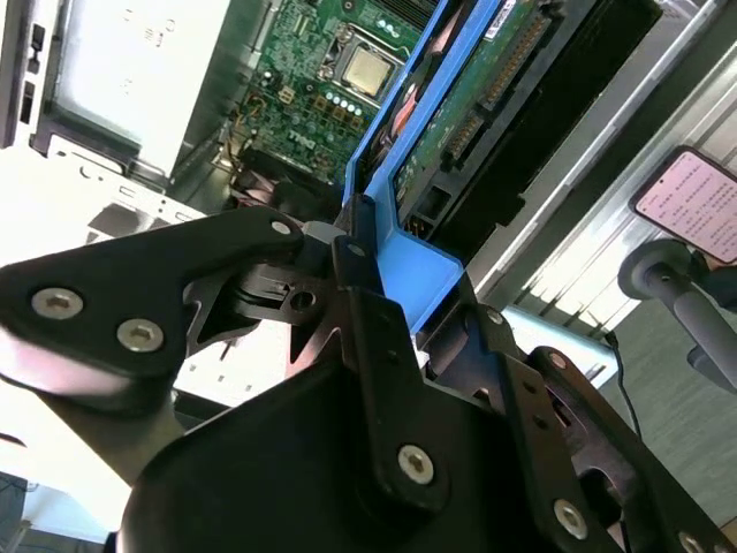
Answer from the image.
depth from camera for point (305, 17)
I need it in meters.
0.379 m.
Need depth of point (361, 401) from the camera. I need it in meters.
0.073 m.
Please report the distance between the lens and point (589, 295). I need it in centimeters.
55.5 cm.
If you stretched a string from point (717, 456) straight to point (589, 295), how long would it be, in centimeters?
215.3 cm.
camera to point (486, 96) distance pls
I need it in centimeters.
11.8 cm.
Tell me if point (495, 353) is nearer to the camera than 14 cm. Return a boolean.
True
